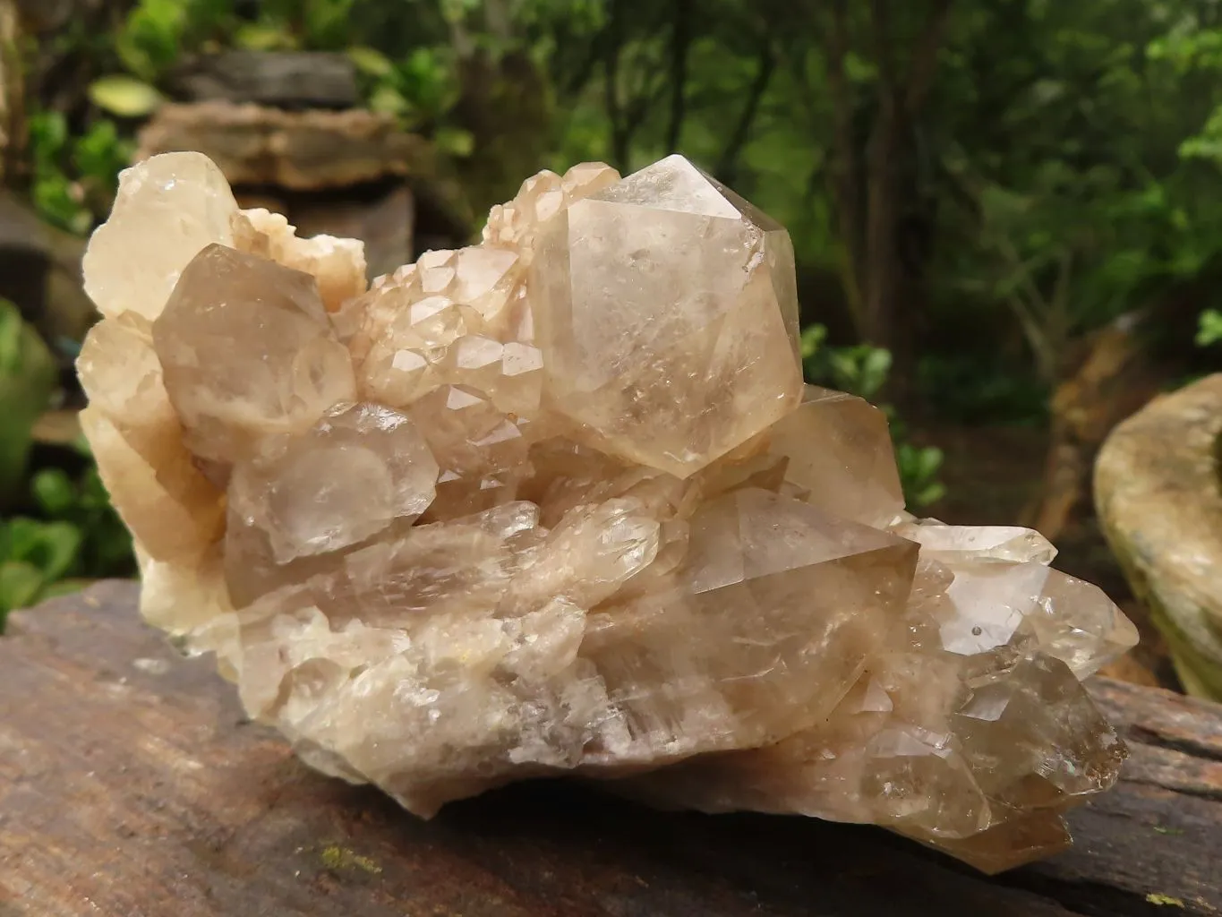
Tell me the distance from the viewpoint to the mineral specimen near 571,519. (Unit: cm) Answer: 15.2 cm
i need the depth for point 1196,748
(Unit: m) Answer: 0.173 m
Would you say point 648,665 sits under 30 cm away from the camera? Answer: yes
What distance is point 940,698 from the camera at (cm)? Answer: 15.0 cm
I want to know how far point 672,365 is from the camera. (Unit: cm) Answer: 14.7 cm
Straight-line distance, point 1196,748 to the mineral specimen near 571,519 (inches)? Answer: 3.3 in
